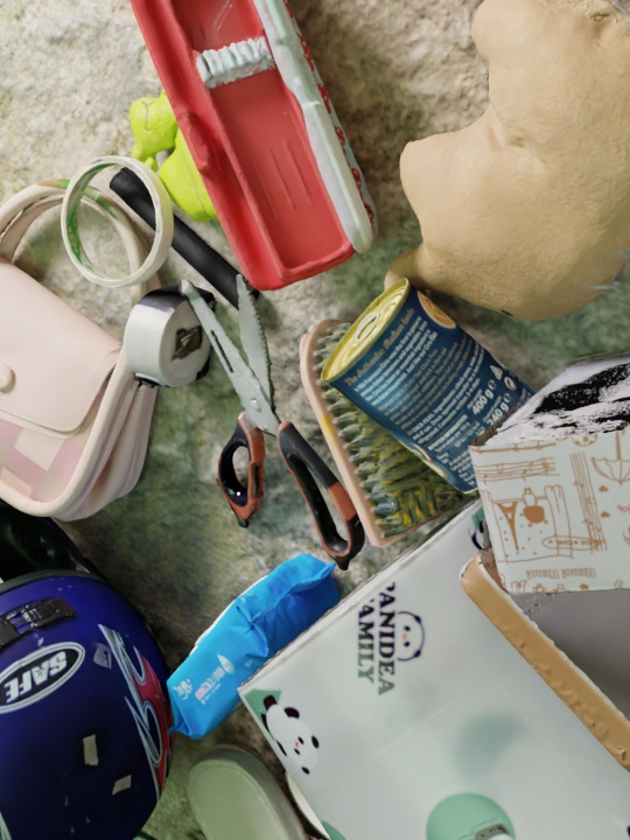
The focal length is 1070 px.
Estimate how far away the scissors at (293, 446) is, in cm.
71.3
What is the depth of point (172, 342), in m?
0.712
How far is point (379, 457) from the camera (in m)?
0.652
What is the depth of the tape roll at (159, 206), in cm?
71.0
